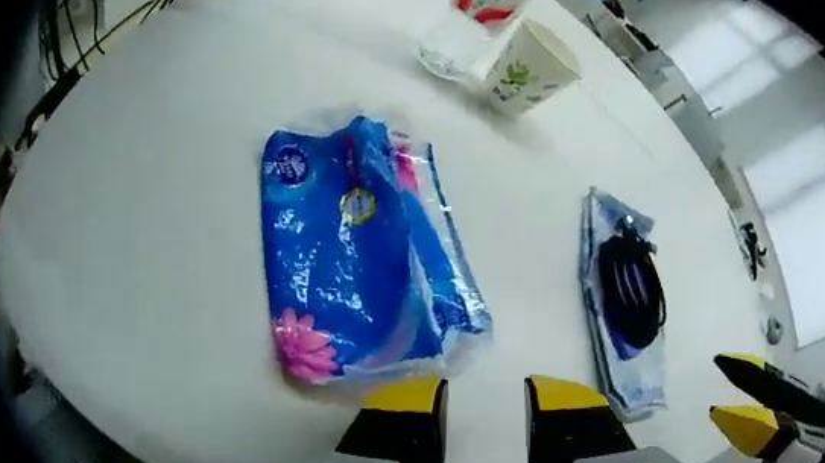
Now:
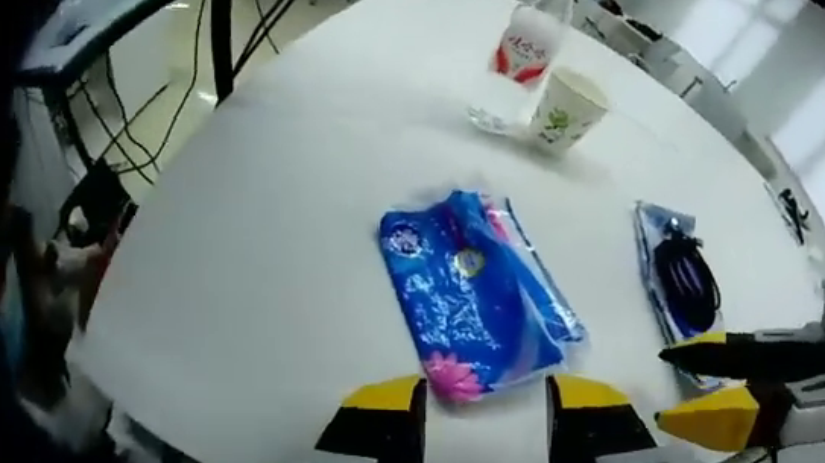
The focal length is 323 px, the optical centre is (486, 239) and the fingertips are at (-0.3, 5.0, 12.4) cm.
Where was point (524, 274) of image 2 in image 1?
[426, 235]
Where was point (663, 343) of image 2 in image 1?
[589, 353]
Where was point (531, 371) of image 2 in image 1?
[399, 359]
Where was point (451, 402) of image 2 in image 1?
[294, 379]
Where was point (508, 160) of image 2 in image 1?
[451, 108]
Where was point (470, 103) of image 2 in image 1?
[423, 43]
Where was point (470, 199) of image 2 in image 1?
[372, 129]
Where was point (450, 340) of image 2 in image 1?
[310, 299]
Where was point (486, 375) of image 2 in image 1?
[346, 353]
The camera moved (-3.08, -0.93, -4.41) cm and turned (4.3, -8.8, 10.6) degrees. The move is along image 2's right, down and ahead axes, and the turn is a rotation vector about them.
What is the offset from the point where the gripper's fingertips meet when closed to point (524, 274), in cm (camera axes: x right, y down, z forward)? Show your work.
Same point in image 1: (426, 235)
Lens distortion: small
Corrected for the turn = (426, 235) rotated by (-4.3, 8.8, -10.6) degrees = (478, 265)
Parallax in x = 478 - 524 = -46 px
Pixels from centre = 478 - 486 = -8 px
Depth = (focal length * move right - pixels from centre * move ahead) / parallax = (323 * (-3.08) - (-8) * (-4.41)) / (-46) = (-994.84 - 35.28) / (-46) = -1030.12 / (-46) = 22.4 cm
Right of the camera = (x - centre x) * depth / focal length = (524 - 486) * 22.4 / 323 = 2.6 cm
Down from the camera = (y - centre y) * depth / focal length = (274 - 239) * 22.4 / 323 = 2.4 cm
Offset = (right, down, depth) - fingertips = (2.6, 2.4, 22.4) - (-0.3, 5.0, 12.4) = (2.9, -2.6, 10.0) cm
Would closing now pinch that exact spot? no
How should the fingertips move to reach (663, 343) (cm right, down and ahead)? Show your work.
Same point in image 1: (589, 353)
Lens distortion: too large to triangulate
Estimated depth ≈ 25.3 cm
Right of the camera ≈ 16.2 cm
Down from the camera ≈ 9.6 cm
Offset = (right, down, depth) - fingertips = (16.2, 9.6, 25.3) - (-0.3, 5.0, 12.4) = (16.5, 4.6, 12.9) cm
Would closing now pinch that exact spot? no
